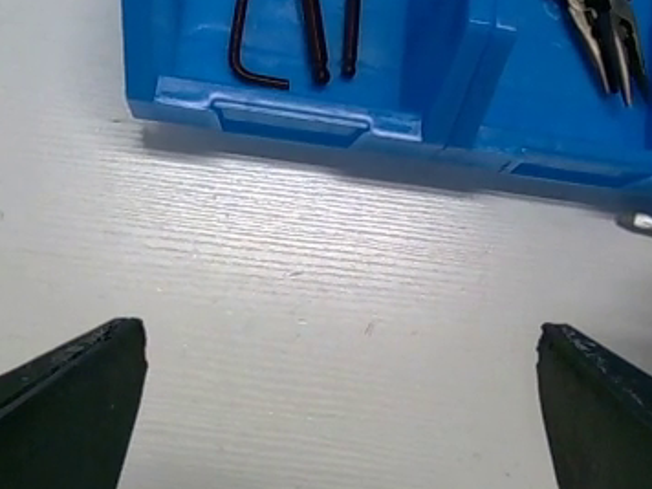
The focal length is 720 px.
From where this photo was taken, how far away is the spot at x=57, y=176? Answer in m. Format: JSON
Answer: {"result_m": 0.377}
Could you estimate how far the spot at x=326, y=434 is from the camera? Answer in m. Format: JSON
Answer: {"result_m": 0.378}
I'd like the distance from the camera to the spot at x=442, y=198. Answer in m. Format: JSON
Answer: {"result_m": 0.404}
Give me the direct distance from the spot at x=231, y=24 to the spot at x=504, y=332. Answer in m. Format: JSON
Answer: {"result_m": 0.227}
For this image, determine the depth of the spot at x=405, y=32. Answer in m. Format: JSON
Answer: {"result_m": 0.409}
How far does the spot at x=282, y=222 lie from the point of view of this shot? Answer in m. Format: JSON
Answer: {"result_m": 0.389}
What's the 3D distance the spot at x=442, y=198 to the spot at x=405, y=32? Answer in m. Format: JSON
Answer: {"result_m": 0.097}
